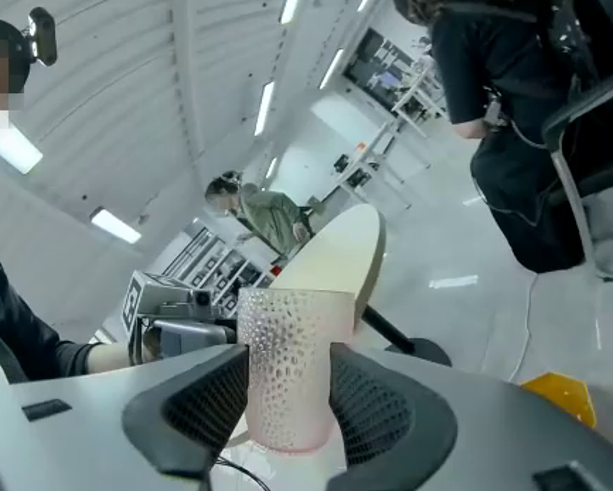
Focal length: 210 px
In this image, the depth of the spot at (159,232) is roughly 382cm.
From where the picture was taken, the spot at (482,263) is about 100cm away.
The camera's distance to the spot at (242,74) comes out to 262cm.
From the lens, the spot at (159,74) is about 148cm away.
